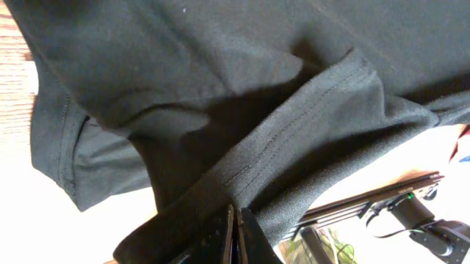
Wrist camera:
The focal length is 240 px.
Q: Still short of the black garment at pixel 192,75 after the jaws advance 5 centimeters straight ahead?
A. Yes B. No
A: A
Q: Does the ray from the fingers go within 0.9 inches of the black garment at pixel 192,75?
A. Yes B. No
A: B
